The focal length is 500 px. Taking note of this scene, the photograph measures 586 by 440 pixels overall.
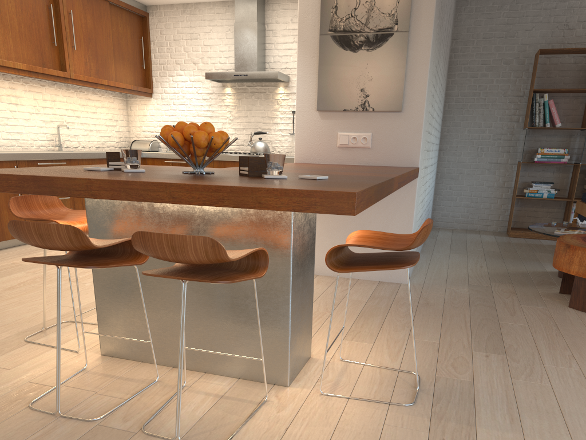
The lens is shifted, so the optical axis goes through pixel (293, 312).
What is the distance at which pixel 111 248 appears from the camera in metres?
2.15

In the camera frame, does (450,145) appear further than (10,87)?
Yes

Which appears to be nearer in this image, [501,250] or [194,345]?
[194,345]

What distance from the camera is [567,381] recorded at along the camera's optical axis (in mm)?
2415

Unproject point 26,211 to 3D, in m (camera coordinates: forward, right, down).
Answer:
(2.61, -1.39, -0.53)

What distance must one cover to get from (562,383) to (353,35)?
2.80m

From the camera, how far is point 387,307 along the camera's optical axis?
11.4 feet

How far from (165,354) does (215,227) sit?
70 cm

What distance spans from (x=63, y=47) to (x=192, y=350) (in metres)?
4.85

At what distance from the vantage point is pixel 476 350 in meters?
2.76

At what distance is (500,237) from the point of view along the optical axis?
6.42 metres

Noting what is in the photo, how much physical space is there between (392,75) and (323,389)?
2.56m

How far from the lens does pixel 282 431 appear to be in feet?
6.33

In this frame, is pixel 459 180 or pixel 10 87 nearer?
pixel 10 87

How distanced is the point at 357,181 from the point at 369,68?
2092mm

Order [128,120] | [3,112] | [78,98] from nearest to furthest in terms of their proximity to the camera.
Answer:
[3,112] → [78,98] → [128,120]

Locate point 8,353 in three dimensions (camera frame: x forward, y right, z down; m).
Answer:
(2.56, -1.46, 0.21)

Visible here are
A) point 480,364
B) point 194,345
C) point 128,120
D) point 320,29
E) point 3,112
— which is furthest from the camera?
point 128,120

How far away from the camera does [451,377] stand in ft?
7.97

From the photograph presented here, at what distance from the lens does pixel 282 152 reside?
683 centimetres

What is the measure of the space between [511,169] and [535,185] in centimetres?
43

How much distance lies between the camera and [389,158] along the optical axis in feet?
12.6

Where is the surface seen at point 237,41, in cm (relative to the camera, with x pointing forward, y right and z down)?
(629, -70, -342)
